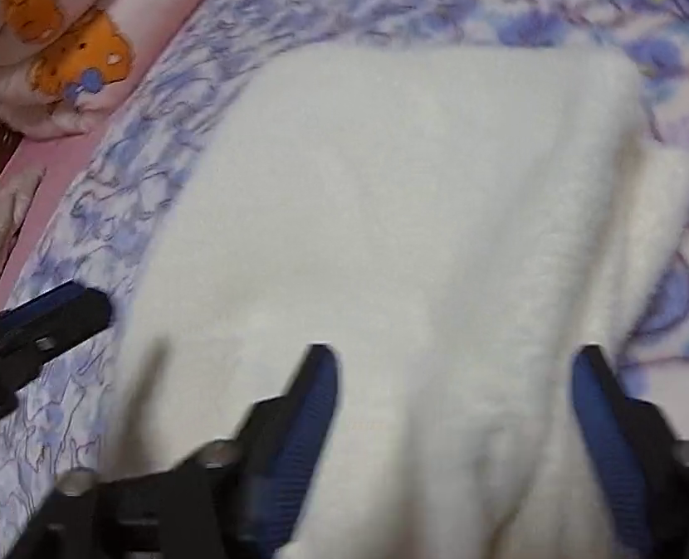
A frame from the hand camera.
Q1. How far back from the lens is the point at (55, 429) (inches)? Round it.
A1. 16 in.

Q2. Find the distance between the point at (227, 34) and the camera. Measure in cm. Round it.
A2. 62 cm.

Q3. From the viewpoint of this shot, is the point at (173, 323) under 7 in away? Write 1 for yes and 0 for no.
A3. 0

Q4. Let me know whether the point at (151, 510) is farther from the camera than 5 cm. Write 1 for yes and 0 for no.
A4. 1

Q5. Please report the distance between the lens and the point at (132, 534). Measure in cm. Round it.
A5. 8 cm.

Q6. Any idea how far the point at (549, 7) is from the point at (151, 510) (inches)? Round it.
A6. 15 in.

